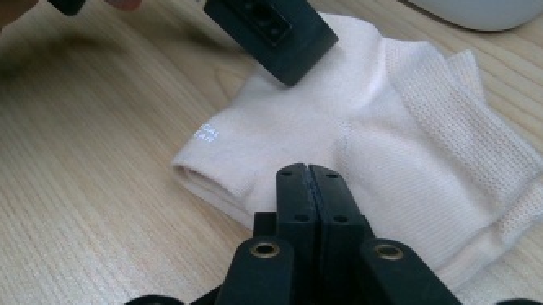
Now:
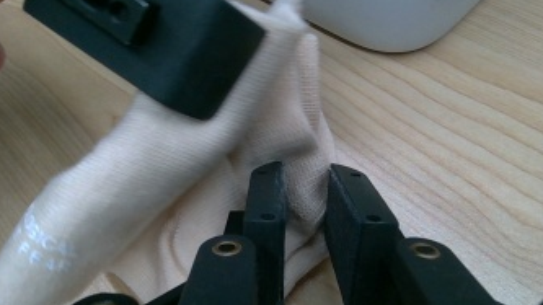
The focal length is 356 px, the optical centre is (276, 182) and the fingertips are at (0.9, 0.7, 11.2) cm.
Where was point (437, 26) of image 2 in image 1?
[526, 11]
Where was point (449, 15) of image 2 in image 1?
[537, 2]
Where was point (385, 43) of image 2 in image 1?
[475, 22]
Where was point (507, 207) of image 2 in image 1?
out of view
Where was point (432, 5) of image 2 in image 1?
out of view
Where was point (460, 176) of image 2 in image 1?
out of view
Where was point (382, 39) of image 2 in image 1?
[473, 19]
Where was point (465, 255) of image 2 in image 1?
out of view
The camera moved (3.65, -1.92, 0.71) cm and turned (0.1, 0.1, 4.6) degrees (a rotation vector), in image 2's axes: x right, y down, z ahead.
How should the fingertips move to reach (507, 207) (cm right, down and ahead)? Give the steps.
Match in image 1: out of view, so can't triangulate
Depth ≈ 11.5 cm
Right of the camera = (x - centre x) · depth / focal length = (507 - 276) · 11.5 / 356 = 7.5 cm
Down from the camera = (y - centre y) · depth / focal length = (207 - 182) · 11.5 / 356 = 0.8 cm
From the fingertips = (right, down, depth) - fingertips = (7.5, 0.8, 11.5) - (0.9, 0.7, 11.2) = (6.6, 0.1, 0.3) cm
Between the fingers? no
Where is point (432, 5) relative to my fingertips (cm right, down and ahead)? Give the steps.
Match in image 1: out of view, so can't triangulate
Depth ≈ 12.9 cm
Right of the camera = (x - centre x) · depth / focal length = (432 - 276) · 12.9 / 356 = 5.7 cm
Down from the camera = (y - centre y) · depth / focal length = (5 - 182) · 12.9 / 356 = -6.4 cm
From the fingertips = (right, down, depth) - fingertips = (5.7, -6.4, 12.9) - (0.9, 0.7, 11.2) = (4.8, -7.1, 1.7) cm
Between the fingers? no
